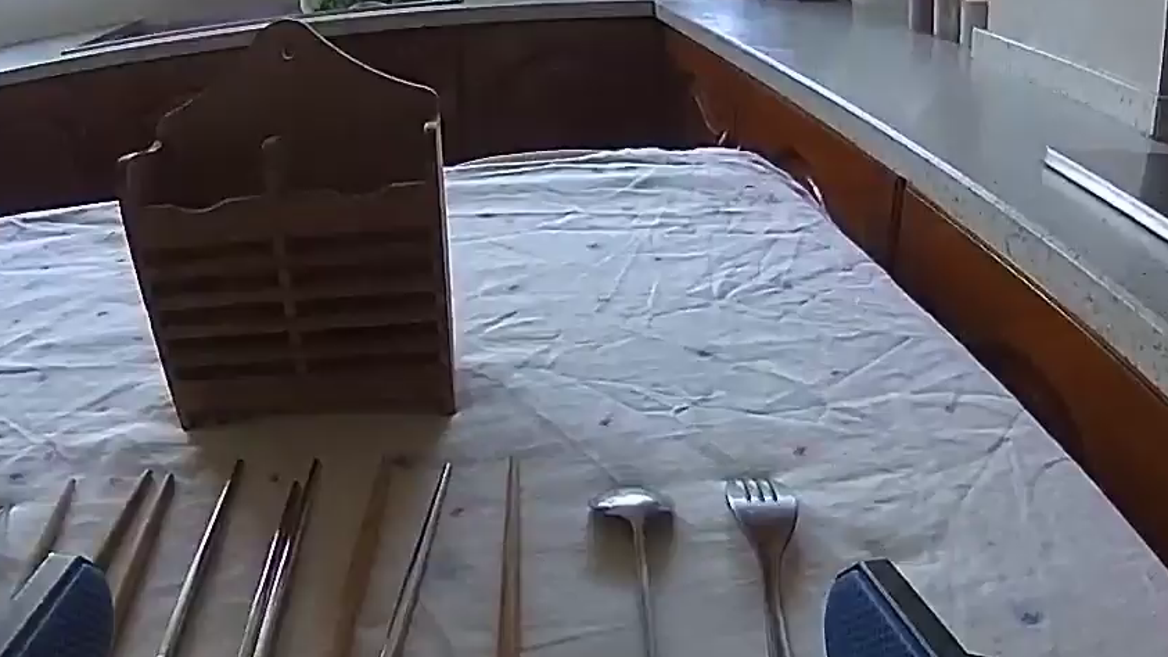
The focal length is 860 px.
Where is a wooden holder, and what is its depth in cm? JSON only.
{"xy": [281, 205], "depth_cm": 37.0}
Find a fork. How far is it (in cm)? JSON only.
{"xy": [766, 512], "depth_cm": 31.4}
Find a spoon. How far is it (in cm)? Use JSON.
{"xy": [621, 505], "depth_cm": 33.9}
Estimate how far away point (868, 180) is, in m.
0.702
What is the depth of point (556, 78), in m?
1.519
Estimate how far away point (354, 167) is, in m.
0.422
